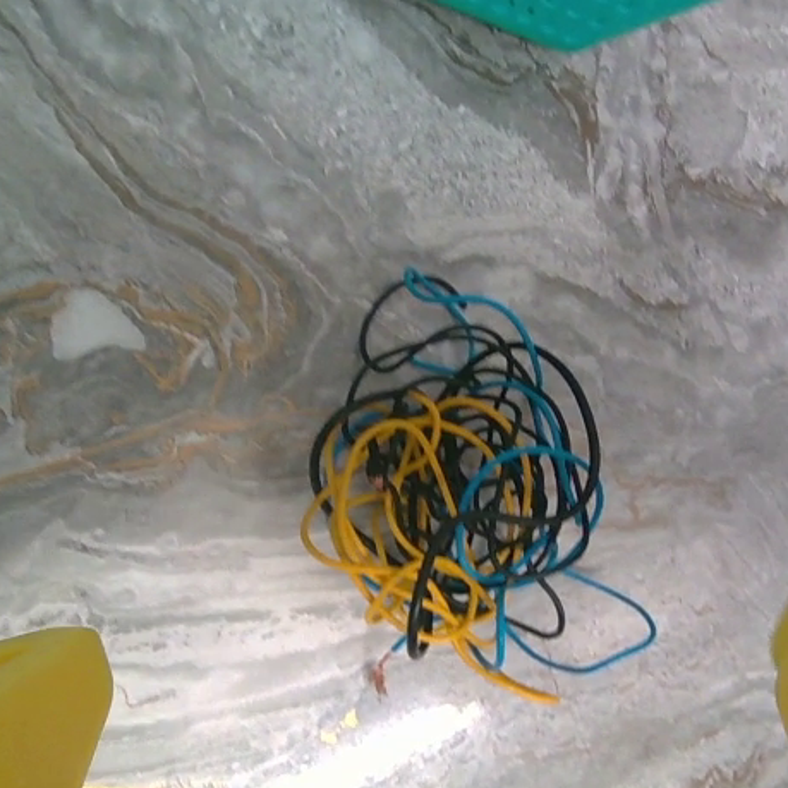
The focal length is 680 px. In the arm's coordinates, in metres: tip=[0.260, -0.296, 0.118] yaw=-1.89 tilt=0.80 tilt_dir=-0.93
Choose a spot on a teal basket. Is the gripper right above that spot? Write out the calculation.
Teal basket: at (558, 24)
Where the gripper would land: (247, 604)
Offset right in the picture ~ 0.092 m
Offset up in the picture ~ 0.194 m
Picture right, in the arm's axes = (cos(yaw), sin(yaw)) = (cos(-1.89), sin(-1.89)) = (-0.314, -0.949)
Picture up, in the arm's axes = (-sin(yaw), cos(yaw)) = (0.949, -0.314)
Move = offset right * picture right + offset up * picture up = 0.092 * (-0.314, -0.949) + 0.194 * (0.949, -0.314) = (0.155, -0.148) m
New position = tip + move = (0.260, -0.296) + (0.155, -0.148) = (0.415, -0.444) m
Length of the move = sqrt(0.155**2 + (-0.148)**2) = 0.214 m
Lined up (within 0.02 m)? 0.214 >= 0.02, so no
